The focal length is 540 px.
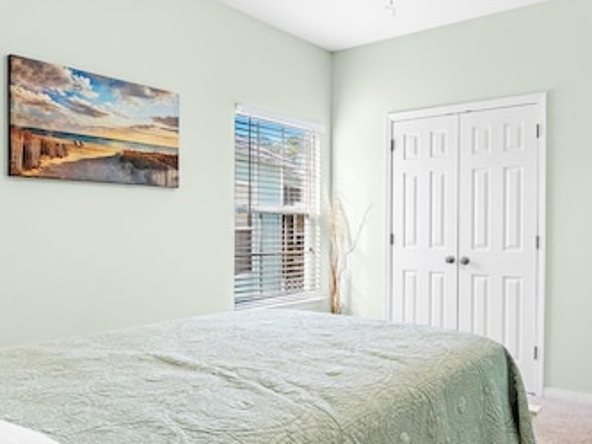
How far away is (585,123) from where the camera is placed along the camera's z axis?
318 centimetres

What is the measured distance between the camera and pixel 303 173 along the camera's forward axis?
14.7 feet

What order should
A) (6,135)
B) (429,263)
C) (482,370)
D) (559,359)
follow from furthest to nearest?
1. (429,263)
2. (559,359)
3. (6,135)
4. (482,370)

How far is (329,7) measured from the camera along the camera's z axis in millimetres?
3657

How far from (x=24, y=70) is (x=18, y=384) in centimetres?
167

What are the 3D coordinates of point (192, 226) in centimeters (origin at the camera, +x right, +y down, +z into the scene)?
(-62, 2, 363)

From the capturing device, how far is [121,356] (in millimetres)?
2048

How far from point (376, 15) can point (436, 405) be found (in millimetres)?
2890

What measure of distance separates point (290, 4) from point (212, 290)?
1.97m

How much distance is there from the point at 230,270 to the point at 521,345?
6.67 feet

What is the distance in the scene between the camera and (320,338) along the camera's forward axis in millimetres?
2207

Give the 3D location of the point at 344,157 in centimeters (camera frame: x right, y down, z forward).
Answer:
(42, -55, 456)

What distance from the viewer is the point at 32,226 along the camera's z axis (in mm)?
2919

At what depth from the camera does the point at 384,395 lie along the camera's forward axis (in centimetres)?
157

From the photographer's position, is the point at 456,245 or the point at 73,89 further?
the point at 456,245

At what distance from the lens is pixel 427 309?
13.2 ft

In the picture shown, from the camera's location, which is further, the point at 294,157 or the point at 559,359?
the point at 294,157

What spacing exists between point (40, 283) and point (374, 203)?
2.35 m

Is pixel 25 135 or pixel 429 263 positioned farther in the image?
pixel 429 263

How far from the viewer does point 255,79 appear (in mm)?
3963

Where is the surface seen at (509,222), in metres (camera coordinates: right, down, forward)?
(1.47, 0.01, 3.56)

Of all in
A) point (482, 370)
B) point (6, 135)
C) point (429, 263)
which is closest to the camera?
point (482, 370)

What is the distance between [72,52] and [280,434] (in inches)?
95.8
